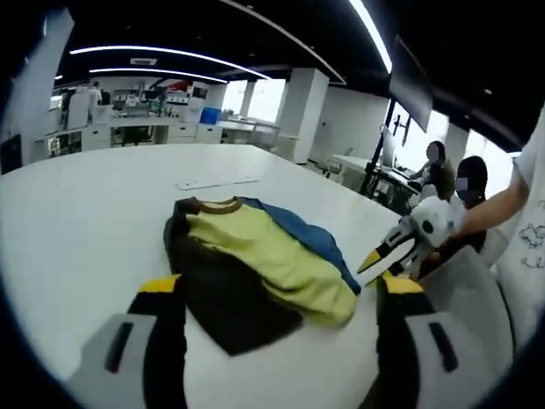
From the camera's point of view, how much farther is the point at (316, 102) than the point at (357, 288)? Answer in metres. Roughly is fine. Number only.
4.0
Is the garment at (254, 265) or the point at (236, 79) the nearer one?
garment at (254, 265)
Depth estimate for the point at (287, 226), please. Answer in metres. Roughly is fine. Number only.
0.4
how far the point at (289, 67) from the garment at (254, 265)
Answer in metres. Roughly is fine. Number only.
5.6
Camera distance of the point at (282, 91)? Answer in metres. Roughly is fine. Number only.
5.2
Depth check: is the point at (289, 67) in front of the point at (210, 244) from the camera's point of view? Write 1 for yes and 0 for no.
0
